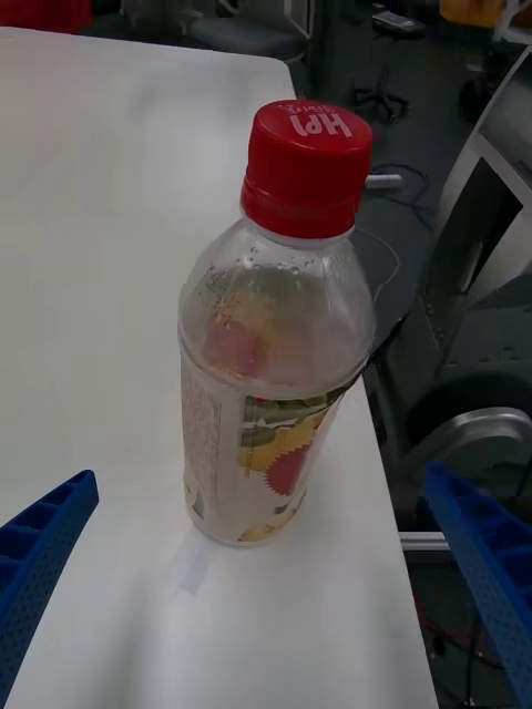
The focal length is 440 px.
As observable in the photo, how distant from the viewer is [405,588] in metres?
0.229

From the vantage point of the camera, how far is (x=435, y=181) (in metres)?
2.275

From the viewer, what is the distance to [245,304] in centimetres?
12.3

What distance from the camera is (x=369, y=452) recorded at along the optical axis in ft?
0.925

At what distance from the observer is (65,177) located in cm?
44.7

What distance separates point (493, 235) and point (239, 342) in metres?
0.386

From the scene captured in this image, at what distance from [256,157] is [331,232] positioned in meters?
0.026

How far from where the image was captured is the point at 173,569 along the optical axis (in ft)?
0.726

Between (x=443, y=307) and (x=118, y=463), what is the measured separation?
0.377 m

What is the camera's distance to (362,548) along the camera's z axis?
0.240 meters

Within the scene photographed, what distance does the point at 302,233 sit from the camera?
0.361 feet

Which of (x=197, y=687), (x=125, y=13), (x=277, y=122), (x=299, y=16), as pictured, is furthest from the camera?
(x=125, y=13)

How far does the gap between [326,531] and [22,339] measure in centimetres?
23.9

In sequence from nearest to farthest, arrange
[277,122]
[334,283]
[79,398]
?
[277,122], [334,283], [79,398]

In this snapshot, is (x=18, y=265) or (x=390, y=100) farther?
(x=390, y=100)

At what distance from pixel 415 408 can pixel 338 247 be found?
1.372 ft

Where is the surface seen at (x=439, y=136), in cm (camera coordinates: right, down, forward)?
(107.1, -134.8, 264.4)

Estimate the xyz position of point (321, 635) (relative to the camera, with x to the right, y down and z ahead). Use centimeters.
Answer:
(2.8, 13.6, 21.0)

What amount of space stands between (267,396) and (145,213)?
348mm

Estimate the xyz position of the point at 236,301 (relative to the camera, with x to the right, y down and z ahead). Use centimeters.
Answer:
(-0.8, -1.6, 12.3)

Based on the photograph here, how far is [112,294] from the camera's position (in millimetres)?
344

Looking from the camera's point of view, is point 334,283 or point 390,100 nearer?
point 334,283

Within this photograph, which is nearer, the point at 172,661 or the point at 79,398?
the point at 172,661
